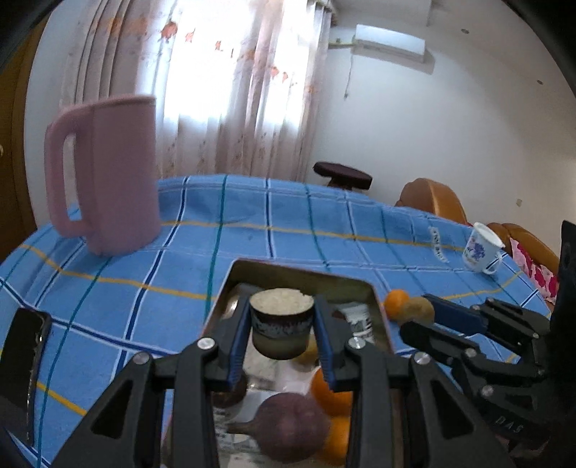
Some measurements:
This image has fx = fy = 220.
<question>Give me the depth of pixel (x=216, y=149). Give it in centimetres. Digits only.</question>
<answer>118.2</answer>
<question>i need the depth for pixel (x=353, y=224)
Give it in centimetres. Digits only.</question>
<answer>39.5</answer>
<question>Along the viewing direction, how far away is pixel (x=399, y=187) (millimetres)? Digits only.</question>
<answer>2213</answer>
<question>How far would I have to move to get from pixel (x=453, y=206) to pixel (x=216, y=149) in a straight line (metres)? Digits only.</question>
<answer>1.562</answer>
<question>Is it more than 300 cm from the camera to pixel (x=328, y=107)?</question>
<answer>no</answer>
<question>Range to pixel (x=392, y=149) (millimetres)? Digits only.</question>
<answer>2071</answer>
